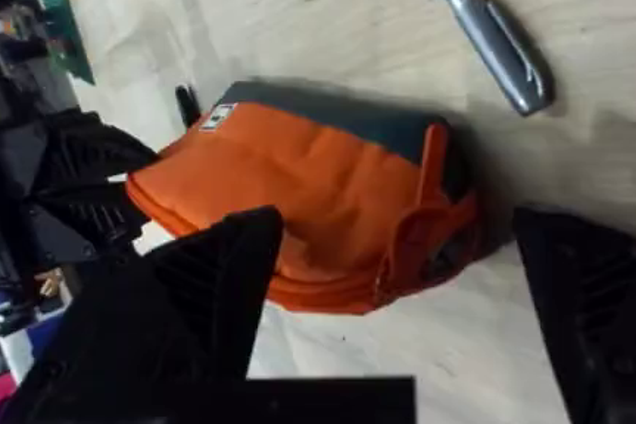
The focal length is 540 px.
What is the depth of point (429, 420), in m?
0.337
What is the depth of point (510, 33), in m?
0.184
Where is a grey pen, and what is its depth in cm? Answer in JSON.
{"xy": [516, 64], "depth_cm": 18.4}
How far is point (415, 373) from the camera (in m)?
0.329
